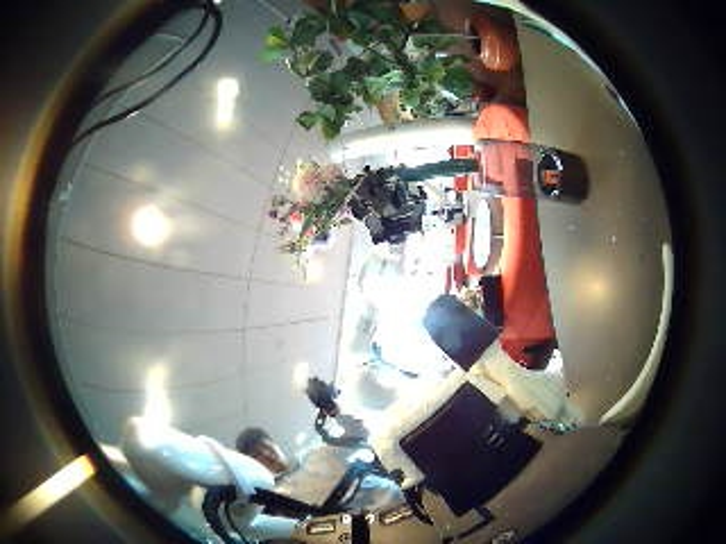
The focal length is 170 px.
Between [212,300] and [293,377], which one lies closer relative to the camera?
[212,300]

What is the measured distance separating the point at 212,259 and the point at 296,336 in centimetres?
168.1

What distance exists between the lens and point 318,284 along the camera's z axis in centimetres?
299.8

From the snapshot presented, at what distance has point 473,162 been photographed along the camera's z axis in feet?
0.832

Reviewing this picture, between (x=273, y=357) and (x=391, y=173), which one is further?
(x=273, y=357)

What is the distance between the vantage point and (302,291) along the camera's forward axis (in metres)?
2.613

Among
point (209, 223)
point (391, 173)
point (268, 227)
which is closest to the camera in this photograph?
point (391, 173)

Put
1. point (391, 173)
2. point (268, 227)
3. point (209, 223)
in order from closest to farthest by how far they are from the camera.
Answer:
1. point (391, 173)
2. point (209, 223)
3. point (268, 227)

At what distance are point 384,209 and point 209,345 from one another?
2.024 meters

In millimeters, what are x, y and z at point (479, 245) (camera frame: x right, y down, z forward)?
(1608, -292, 1963)

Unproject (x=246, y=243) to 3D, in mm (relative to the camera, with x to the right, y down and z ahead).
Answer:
(-1243, -272, 1704)

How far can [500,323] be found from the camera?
809 millimetres

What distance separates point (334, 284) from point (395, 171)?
3.229 metres

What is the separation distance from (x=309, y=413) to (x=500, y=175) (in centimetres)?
412.2

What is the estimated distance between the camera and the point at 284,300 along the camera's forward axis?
2275 mm

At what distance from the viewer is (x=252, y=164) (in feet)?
5.355

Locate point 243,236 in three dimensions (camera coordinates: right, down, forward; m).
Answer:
(-1.255, -0.345, 1.671)

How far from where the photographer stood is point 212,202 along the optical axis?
4.233 ft

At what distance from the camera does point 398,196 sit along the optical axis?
0.319m

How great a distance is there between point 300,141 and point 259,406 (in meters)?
3.976

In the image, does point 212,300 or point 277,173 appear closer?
point 212,300

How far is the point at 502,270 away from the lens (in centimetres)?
89.5

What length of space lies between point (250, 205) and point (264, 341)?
5.501 feet
